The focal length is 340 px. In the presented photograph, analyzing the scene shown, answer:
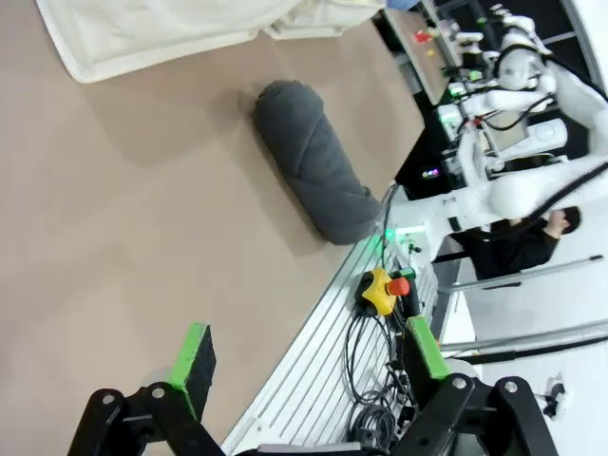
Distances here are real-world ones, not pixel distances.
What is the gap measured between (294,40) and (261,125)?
0.236m

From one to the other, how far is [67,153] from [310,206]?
0.852 feet

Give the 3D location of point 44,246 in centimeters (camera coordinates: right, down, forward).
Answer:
(-18.2, 0.9, 19.4)

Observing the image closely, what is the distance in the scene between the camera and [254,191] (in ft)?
1.202

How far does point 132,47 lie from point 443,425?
0.311 meters

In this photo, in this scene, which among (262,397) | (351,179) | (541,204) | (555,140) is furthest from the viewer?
(555,140)

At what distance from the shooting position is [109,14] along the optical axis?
0.607 ft

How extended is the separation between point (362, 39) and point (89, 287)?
0.801m

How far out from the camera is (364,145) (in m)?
0.598

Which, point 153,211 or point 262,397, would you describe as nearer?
point 153,211

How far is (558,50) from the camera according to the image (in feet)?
8.852

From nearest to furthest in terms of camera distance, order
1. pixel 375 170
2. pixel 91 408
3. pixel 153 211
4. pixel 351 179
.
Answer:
pixel 91 408 → pixel 153 211 → pixel 351 179 → pixel 375 170

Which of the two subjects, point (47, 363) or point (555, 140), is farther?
point (555, 140)

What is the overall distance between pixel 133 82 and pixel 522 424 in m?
0.355

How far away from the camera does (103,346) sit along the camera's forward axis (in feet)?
0.703

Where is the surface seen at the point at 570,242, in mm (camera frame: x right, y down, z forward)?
(2548, 90, 2603)

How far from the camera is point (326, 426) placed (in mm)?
581

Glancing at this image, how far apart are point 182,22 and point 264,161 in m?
0.186

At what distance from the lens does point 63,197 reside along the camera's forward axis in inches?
8.33

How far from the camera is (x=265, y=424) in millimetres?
475

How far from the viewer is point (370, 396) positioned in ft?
2.301

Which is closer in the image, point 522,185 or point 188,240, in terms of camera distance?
point 188,240

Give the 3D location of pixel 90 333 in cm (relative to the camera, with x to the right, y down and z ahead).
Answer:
(-15.4, 7.3, 20.9)
